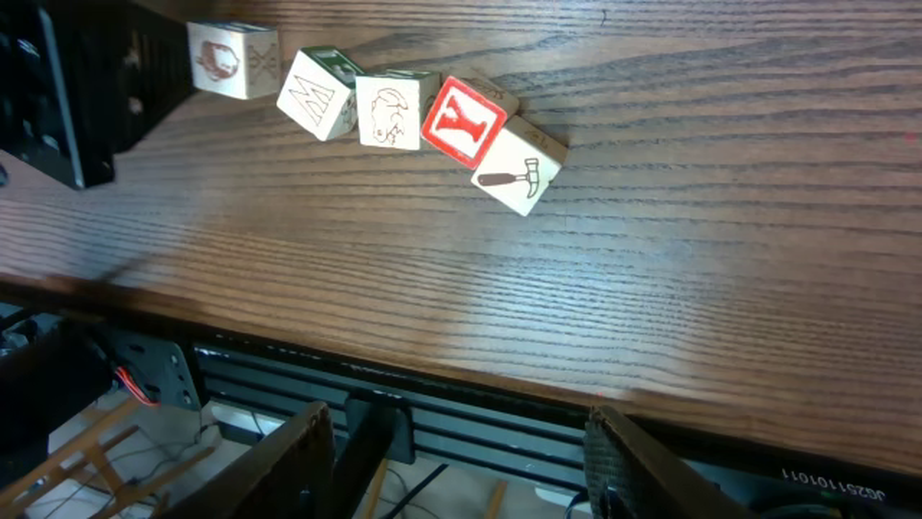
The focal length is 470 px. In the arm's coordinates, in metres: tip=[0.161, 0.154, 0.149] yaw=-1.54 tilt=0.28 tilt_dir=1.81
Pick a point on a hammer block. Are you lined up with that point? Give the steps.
Hammer block: pixel (516, 172)
Going straight down, the gripper lands at: (538, 204)
Offset right in the image ≈ -0.011 m
Offset up in the image ≈ 0.013 m
Image right, in the arm's axes = (cos(yaw), sin(yaw)) = (cos(-1.54), sin(-1.54)) = (0.031, -1.000)
Image up, in the arm's axes = (-sin(yaw), cos(yaw)) = (1.000, 0.031)
Move = offset right × image right + offset up × image up = -0.011 × (0.031, -1.000) + 0.013 × (1.000, 0.031) = (0.013, 0.011) m
New position = tip + move = (0.161, 0.154) + (0.013, 0.011) = (0.174, 0.165) m
Distance to move = √(0.013² + 0.011²) = 0.017 m
Lined up (within 0.02 m)? 0.017 < 0.02, so yes
